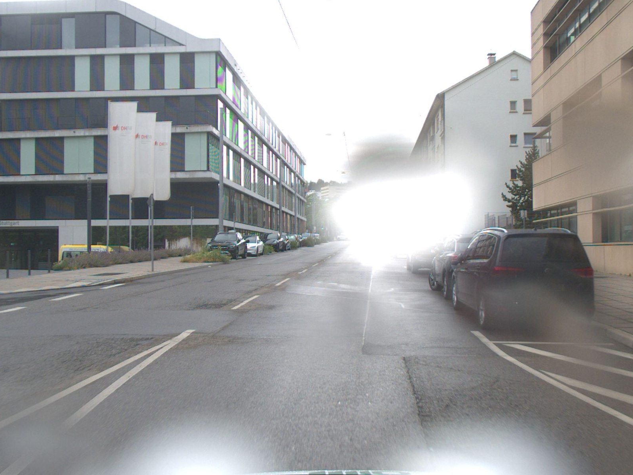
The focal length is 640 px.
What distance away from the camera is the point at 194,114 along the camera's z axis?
56.0 meters

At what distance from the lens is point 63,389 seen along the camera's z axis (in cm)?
658

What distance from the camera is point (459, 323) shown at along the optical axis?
11.2m

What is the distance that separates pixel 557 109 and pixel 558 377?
24.7 meters

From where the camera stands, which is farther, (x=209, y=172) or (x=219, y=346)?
(x=209, y=172)

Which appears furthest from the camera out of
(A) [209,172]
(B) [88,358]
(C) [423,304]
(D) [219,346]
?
(A) [209,172]

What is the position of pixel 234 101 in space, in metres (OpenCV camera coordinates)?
(-8.08, -12.72, 62.68)

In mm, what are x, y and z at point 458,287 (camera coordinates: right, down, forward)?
(3009, 1000, 13496)

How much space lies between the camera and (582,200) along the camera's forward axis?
1011 inches

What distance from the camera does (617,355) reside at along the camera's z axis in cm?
836

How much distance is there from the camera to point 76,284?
67.6ft

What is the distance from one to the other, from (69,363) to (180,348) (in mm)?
1423

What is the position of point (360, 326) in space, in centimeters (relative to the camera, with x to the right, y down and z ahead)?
(75, 146, 1102)

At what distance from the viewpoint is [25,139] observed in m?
55.4

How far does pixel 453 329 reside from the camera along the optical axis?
10506mm

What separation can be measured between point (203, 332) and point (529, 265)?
525cm

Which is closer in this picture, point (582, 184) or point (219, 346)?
point (219, 346)

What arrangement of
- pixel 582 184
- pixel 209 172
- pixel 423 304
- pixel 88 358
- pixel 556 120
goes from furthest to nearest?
pixel 209 172 > pixel 556 120 > pixel 582 184 > pixel 423 304 > pixel 88 358

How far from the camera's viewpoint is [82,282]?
69.0 ft

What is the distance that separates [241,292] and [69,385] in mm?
10818

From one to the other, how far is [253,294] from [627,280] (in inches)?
428

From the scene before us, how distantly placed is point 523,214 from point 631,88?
58.9ft

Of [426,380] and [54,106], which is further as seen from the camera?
[54,106]
